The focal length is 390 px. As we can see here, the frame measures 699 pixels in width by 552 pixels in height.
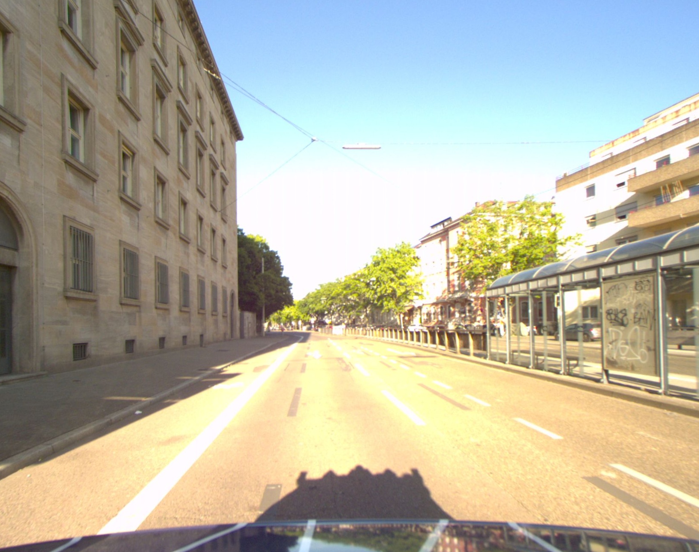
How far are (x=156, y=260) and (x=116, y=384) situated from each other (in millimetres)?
9179

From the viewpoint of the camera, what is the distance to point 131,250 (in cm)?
1528

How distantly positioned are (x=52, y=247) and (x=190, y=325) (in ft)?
40.1

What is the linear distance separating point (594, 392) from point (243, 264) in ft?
140

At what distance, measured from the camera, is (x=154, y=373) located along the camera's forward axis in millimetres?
11994

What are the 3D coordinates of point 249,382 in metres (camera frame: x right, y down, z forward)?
(-2.94, 3.10, 10.78)

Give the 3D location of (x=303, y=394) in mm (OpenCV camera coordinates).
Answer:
(-1154, 2869, 9141)

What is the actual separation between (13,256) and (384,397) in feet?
32.6

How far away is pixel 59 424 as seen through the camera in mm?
5753

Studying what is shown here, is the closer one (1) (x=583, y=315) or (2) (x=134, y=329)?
(1) (x=583, y=315)

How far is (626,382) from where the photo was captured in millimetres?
9595

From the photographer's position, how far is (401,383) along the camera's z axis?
34.2 ft

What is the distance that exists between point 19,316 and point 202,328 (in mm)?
15453

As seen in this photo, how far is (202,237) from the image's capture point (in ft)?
85.1

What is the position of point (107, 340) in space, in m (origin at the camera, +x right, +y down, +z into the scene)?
(-8.66, 2.29, 12.95)

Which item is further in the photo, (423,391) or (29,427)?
(423,391)

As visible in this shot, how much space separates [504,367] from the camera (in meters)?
12.7

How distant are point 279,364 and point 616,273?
37.9 feet

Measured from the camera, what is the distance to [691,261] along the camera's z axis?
6904 mm

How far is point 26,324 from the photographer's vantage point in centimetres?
925

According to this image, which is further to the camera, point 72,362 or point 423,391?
point 72,362

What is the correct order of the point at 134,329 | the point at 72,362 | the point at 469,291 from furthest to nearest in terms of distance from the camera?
the point at 469,291, the point at 134,329, the point at 72,362

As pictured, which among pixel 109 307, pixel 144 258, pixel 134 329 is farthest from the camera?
pixel 144 258
